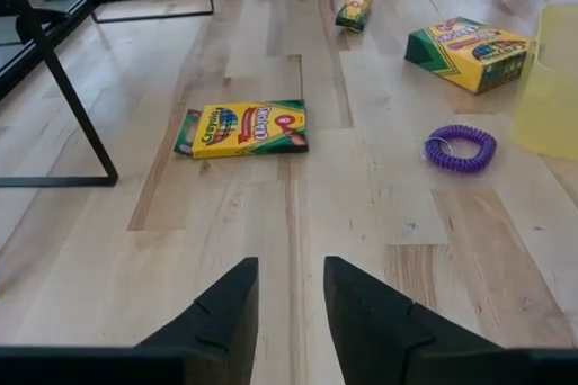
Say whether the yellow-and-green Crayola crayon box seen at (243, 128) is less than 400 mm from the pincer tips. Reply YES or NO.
YES
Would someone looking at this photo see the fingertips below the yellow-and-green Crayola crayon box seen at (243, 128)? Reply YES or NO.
YES
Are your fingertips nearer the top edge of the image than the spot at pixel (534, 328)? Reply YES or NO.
YES
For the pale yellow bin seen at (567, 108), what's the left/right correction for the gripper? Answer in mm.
Right: 195 mm
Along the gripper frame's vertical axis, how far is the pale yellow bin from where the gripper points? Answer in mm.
Up: 34 mm
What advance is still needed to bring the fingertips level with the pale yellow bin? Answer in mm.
154 mm
